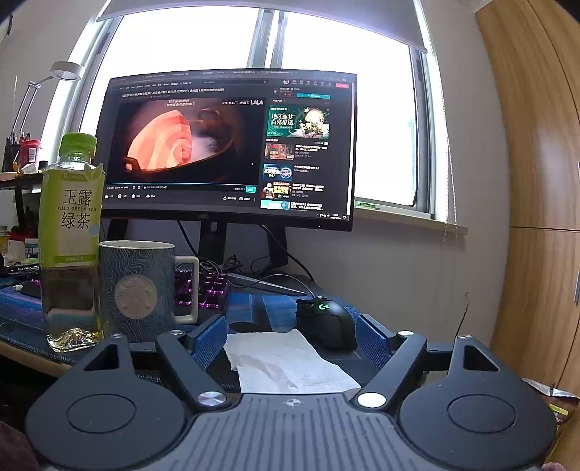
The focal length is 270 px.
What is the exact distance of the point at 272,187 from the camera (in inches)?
20.03

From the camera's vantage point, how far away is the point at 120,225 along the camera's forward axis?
58.4cm

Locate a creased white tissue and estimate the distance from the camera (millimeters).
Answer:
[286, 362], 218 millimeters

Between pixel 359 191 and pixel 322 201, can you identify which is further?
pixel 359 191

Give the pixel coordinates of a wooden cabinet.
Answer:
(537, 181)

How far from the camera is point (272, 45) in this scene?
713 mm

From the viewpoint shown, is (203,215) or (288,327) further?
(203,215)

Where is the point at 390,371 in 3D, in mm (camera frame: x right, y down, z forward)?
(28, 32, 68)

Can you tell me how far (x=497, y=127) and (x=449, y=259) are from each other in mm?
688

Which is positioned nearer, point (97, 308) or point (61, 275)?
point (61, 275)

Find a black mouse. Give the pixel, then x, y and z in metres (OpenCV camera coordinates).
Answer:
[326,322], at (0.037, 0.068, 0.274)

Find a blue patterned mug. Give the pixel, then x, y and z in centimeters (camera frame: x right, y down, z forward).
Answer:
(138, 290), at (-13.2, 2.9, 20.6)

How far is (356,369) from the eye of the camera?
22.2cm

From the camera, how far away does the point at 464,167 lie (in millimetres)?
808

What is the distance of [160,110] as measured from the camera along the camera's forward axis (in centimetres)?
47.2

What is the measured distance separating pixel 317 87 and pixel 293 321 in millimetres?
458

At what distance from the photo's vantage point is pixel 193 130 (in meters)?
0.488

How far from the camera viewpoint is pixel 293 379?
195 millimetres

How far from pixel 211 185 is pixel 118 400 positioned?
1.651ft

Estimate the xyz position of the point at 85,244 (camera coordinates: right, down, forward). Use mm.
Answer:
(-174, -11, 181)

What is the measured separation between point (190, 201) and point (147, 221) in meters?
0.198

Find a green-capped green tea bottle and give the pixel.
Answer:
(71, 236)
